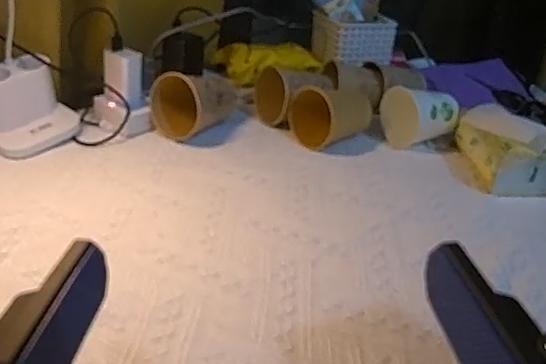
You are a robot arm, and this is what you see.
Query: If something struck the desk lamp located at (25, 118) on its left as seen in the photo, would the desk lamp located at (25, 118) move toward the edge or the middle of the frame?
Result: the middle
Query: Which way, left or right, should you tell someone standing in front of the camera and facing it to turn so the cup located at (410, 114) is straight ahead?
Result: left
Query: If an object sitting exactly at the photo's centre swapped places with the small white basket located at (356, 43), which way would the small white basket located at (356, 43) move, right or left?
Result: left
Query: Of the right or left border of the picture, which does the desk lamp located at (25, 118) sit away from?
Result: right
